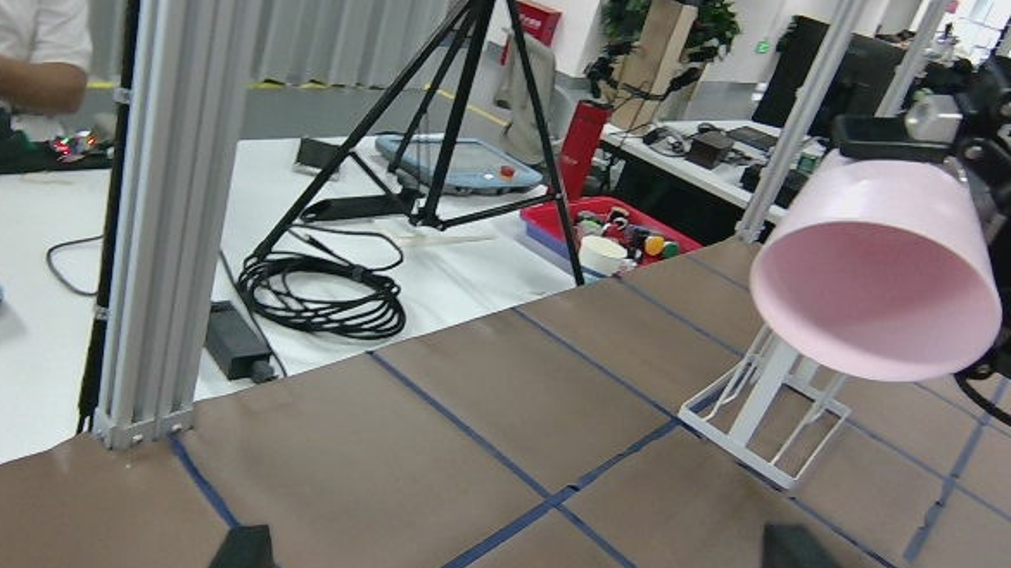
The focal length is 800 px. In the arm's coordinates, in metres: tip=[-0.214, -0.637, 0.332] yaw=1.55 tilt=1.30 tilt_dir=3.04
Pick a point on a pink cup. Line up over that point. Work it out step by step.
Pink cup: pixel (870, 275)
Going straight down, the gripper lands: below the image
Offset right in the image ≈ 0.193 m
Offset up in the image ≈ 0.234 m
Image right, in the arm's axes = (cos(yaw), sin(yaw)) = (cos(1.55), sin(1.55)) = (0.021, 1.000)
Image up, in the arm's axes = (-sin(yaw), cos(yaw)) = (-1.000, 0.021)
Move = offset right × image right + offset up × image up = 0.193 × (0.021, 1.000) + 0.234 × (-1.000, 0.021) = (-0.230, 0.198) m
New position = tip + move = (-0.214, -0.637) + (-0.230, 0.198) = (-0.444, -0.439) m
Length of the move = √((-0.230)² + 0.198²) = 0.303 m
Already lined up (within 0.02 m)? 0.303 ≥ 0.02, so no
